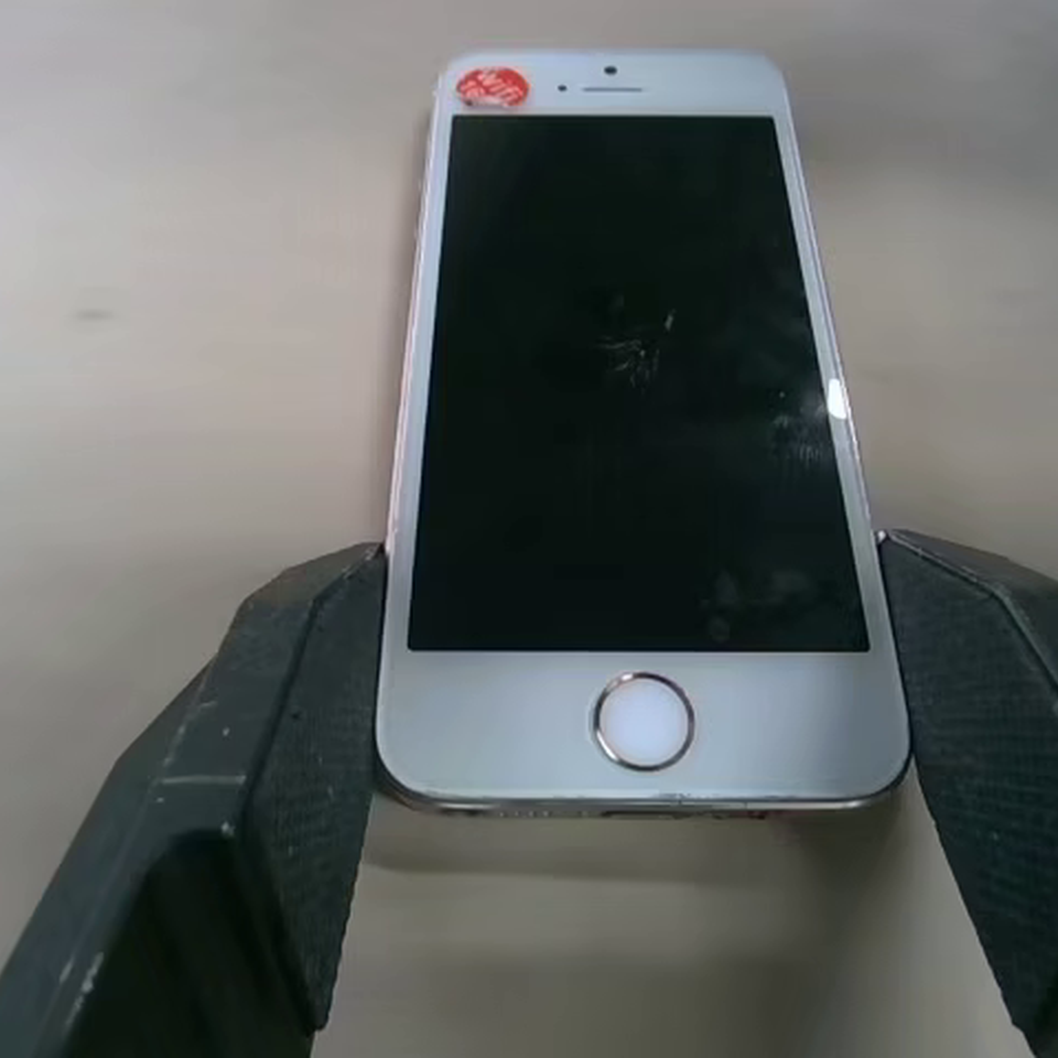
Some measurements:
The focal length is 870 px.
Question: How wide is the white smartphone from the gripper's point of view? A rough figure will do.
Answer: Around 6 centimetres, I'd say.

